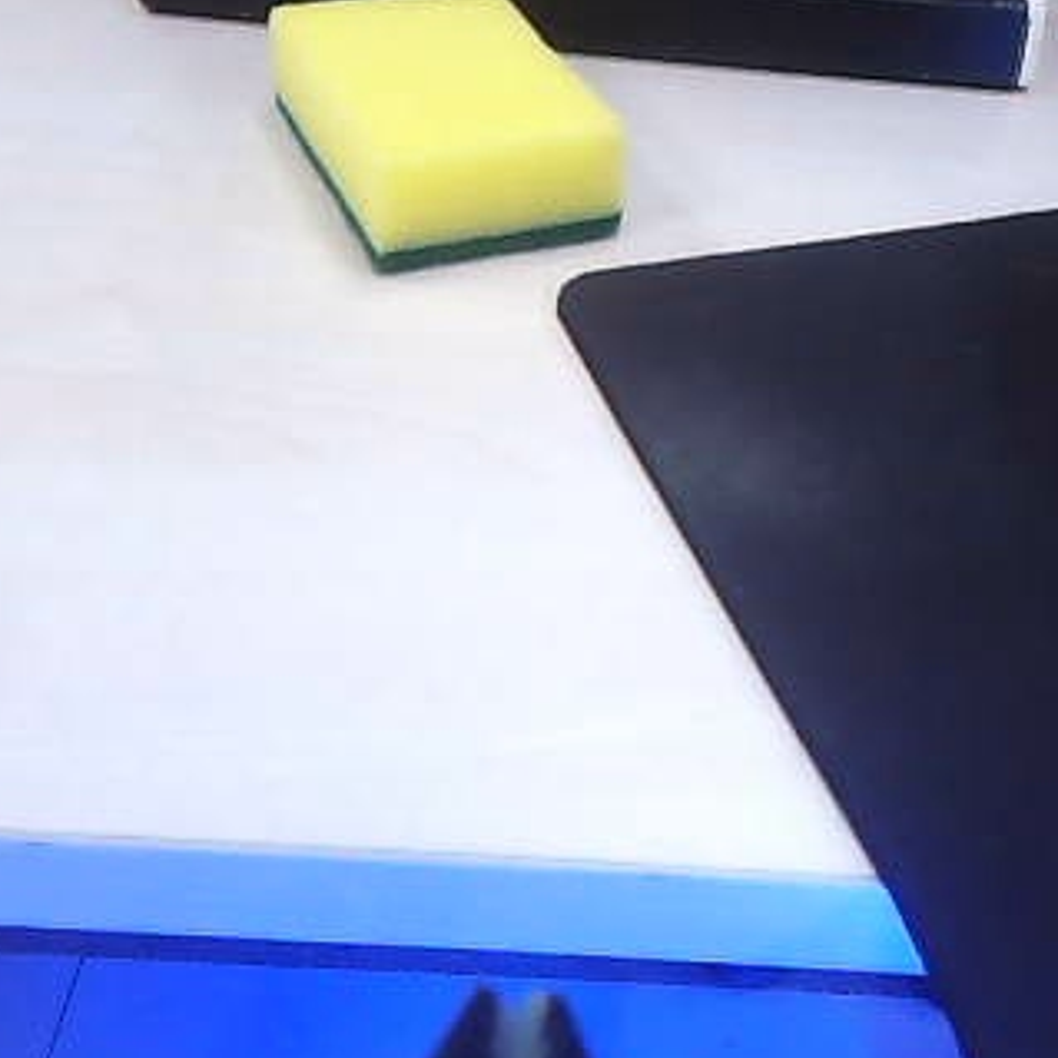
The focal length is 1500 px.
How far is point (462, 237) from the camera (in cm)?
38.7
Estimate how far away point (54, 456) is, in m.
0.319
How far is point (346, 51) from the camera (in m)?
0.414
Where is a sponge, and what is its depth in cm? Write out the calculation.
Position in the image: (456, 137)
Endpoints: (301, 143), (596, 95)
Size in pixels = sqrt((596 - 301)^2 + (143 - 95)^2) = 299 px
Real size ≈ 8.1 cm
Depth = focal length * real size / size in pixels = 1500 * 8.1 / 299 = 40.6 cm
